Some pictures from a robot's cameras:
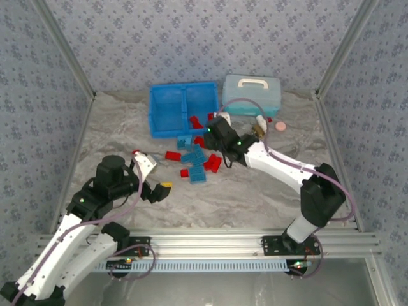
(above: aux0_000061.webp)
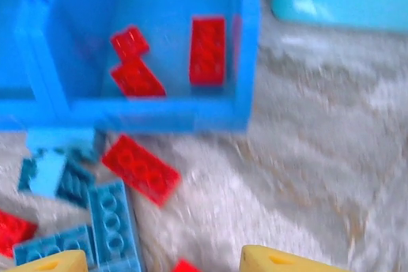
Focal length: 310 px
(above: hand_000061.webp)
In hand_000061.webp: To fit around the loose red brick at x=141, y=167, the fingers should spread 0.033m.
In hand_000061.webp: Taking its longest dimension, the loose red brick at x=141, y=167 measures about 0.067m.
